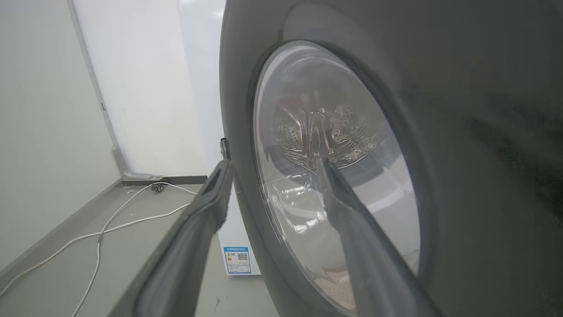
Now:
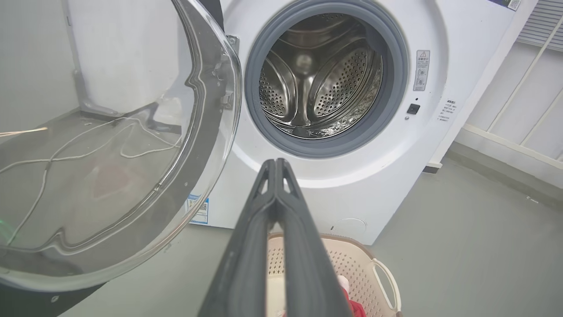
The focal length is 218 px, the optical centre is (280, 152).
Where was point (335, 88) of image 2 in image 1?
[348, 112]
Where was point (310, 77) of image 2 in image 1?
[322, 108]
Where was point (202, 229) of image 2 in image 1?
[246, 280]
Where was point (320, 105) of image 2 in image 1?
[338, 132]
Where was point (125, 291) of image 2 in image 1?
out of view
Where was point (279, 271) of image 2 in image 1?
hidden
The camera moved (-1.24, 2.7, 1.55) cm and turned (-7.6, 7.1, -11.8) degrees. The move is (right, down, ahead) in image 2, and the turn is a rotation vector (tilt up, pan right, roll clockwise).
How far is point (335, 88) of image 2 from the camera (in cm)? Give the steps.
In image 1: (348, 112)
Lens distortion: small
With the camera's turn undone = (348, 112) rotated by (7.6, -7.1, 11.8) degrees = (331, 95)
Shift in y = 95 - 88 = 7 px, too small to triangulate
Depth by eye: about 80.0 cm
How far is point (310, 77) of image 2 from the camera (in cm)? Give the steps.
In image 1: (322, 108)
Lens distortion: small
With the camera's turn undone = (322, 108) rotated by (7.6, -7.1, 11.8) degrees = (307, 85)
Shift in y = 85 - 77 = 8 px, too small to triangulate
Depth by eye: about 82.7 cm
